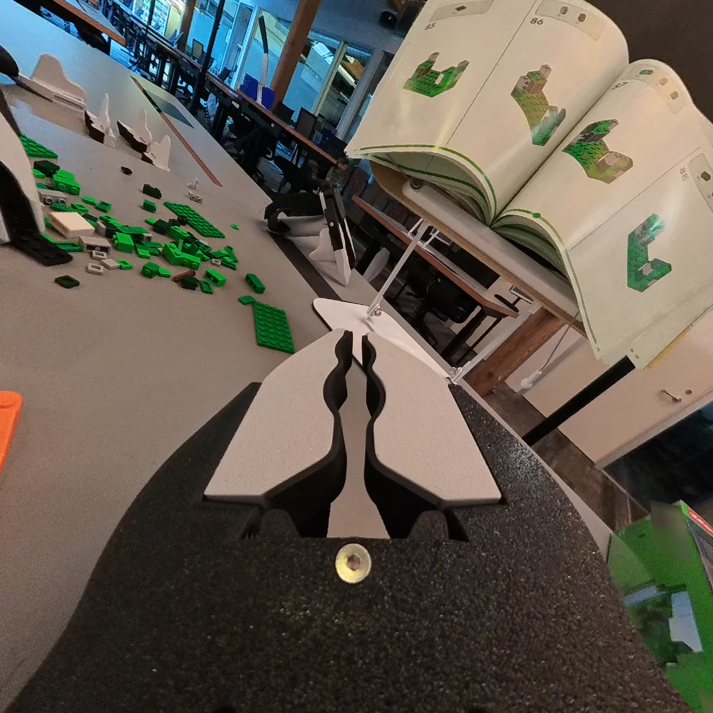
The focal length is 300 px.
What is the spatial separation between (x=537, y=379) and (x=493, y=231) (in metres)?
3.469

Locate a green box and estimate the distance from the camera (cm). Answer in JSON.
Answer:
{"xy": [675, 598], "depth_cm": 18.6}

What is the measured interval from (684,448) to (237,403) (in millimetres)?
3938

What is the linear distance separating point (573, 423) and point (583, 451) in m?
0.276

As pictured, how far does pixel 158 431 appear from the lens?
0.149 m

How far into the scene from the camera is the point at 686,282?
0.829 feet

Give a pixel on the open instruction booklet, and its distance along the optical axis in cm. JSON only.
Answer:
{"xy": [540, 135], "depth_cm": 23.7}

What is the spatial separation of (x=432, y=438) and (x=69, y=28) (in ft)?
10.757

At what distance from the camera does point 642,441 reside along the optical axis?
106.70 inches

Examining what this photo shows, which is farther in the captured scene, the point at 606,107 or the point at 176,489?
the point at 606,107

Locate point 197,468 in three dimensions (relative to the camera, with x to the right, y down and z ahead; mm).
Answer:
(-36, 26, 68)

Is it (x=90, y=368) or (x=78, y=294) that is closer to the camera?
(x=90, y=368)

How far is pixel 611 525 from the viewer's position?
2.134 metres

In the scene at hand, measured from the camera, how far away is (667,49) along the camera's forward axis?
0.248 meters

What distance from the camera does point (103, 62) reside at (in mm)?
936

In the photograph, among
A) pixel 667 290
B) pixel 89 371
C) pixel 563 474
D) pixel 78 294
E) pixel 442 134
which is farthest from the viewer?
pixel 563 474

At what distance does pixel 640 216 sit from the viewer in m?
0.238

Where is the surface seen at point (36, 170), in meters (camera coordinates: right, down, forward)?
(-0.270, -0.157, 0.253)

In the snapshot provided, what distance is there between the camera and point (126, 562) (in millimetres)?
52
